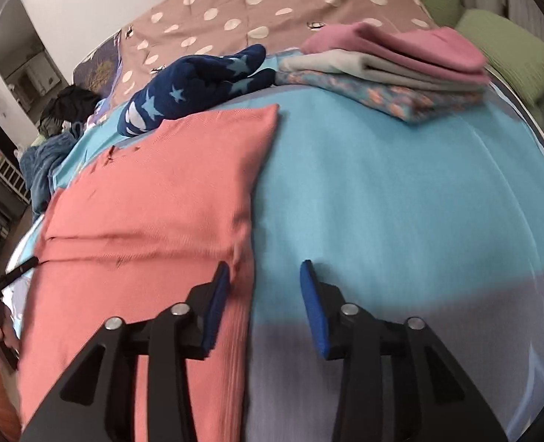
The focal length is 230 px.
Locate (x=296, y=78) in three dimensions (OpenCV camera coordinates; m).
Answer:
(0.035, -0.196, 0.268)

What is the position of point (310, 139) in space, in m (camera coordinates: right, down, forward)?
(0.033, -0.068, 0.179)

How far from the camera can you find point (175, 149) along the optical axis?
0.212m

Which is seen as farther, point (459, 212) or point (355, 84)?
point (355, 84)

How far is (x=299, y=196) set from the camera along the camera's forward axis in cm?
15.0

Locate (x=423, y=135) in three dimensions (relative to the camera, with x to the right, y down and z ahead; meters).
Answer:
(0.129, -0.070, 0.151)

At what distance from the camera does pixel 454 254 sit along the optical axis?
99mm

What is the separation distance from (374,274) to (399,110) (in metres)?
0.130

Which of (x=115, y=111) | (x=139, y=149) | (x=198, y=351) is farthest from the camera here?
(x=115, y=111)

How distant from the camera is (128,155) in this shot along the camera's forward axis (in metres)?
0.247

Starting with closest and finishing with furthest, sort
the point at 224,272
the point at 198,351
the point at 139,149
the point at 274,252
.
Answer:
the point at 198,351 < the point at 224,272 < the point at 274,252 < the point at 139,149

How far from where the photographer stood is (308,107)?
0.679ft

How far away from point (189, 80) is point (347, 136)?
22.0 cm

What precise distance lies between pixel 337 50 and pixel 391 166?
0.125 m

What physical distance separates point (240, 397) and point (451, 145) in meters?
0.231

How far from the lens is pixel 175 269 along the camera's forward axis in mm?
138

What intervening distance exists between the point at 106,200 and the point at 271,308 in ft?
0.703

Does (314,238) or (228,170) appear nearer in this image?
(314,238)

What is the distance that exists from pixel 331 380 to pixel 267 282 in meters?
0.065

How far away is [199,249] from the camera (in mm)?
138

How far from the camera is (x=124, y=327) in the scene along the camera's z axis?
0.212ft

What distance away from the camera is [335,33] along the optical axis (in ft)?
0.499

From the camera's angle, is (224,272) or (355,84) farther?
(355,84)
